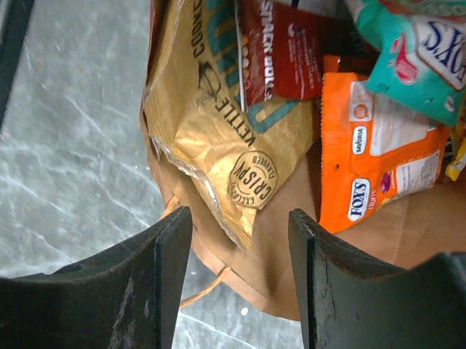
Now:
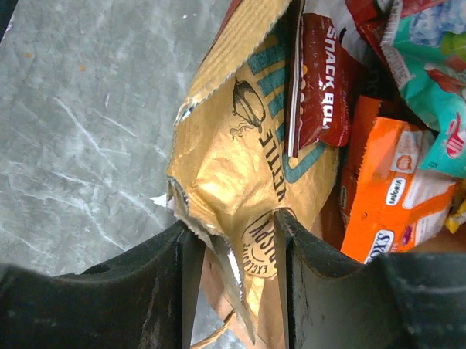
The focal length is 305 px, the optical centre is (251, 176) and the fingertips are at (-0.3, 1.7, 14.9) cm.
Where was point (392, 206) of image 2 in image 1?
[360, 154]
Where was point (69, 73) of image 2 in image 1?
[71, 74]
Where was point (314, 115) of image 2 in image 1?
[258, 77]
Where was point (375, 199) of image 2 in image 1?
[343, 150]
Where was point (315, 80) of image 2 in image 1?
[255, 48]
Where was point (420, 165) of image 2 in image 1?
[375, 111]
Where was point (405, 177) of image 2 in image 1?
[365, 125]
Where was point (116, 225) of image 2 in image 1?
[121, 191]
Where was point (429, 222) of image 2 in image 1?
[411, 169]
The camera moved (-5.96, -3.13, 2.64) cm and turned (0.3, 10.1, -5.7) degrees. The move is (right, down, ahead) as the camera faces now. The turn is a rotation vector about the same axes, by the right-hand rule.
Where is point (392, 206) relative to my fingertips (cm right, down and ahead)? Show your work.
Match in image 1: (360, 154)
Lens distortion: small
Corrected for the turn = (360, 154) rotated by (-0.3, -10.1, 5.7) degrees = (304, 164)
Disparity in x = 304 - 392 = -88 px
Pixels from centre = 304 - 251 = 53 px
Depth = (focal length × move right - pixels from centre × move ahead) / disparity = (305 × (-5.96) - 53 × 2.64) / (-88) = (-1817.8 - 139.92) / (-88) = -1957.72 / (-88) = 22.2 cm
Right of the camera = (x - centre x) × depth / focal length = (392 - 251) × 22.2 / 305 = 10.3 cm
Down from the camera = (y - centre y) × depth / focal length = (206 - 176) × 22.2 / 305 = 2.2 cm
From the fingertips = (right, down, depth) - fingertips = (10.3, 2.2, 22.2) - (-0.3, 1.7, 14.9) = (10.6, 0.5, 7.3) cm
Is that point where the fingertips would close? no
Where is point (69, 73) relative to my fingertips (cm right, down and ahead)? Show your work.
Match in image 1: (71, 74)
Lens distortion: small
Corrected for the turn = (71, 74) rotated by (-0.3, -10.1, 5.7) degrees = (3, 40)
Disparity in x = 3 - 69 = -66 px
Pixels from centre = 3 - 251 = -248 px
Depth = (focal length × move right - pixels from centre × move ahead) / disparity = (305 × (-5.96) - (-248) × 2.64) / (-66) = (-1817.8 - (-654.72)) / (-66) = -1163.08 / (-66) = 17.6 cm
Right of the camera = (x - centre x) × depth / focal length = (69 - 251) × 17.6 / 305 = -10.5 cm
Down from the camera = (y - centre y) × depth / focal length = (73 - 176) × 17.6 / 305 = -5.9 cm
From the fingertips = (right, down, depth) - fingertips = (-10.5, -5.9, 17.6) - (-0.3, 1.7, 14.9) = (-10.2, -7.6, 2.7) cm
Is that point where the fingertips would close? no
